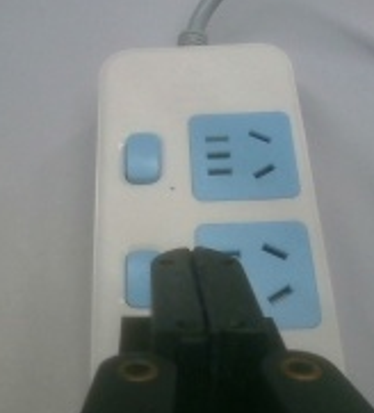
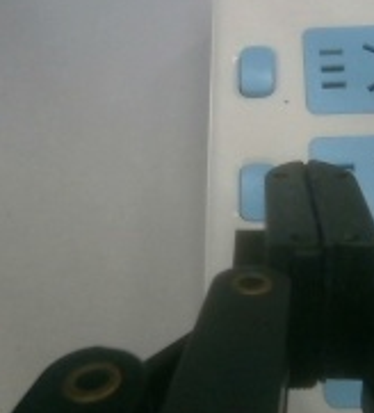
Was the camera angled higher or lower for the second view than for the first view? lower
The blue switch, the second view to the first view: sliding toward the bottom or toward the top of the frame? toward the bottom
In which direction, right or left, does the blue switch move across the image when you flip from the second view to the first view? left
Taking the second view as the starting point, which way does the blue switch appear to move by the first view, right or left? left
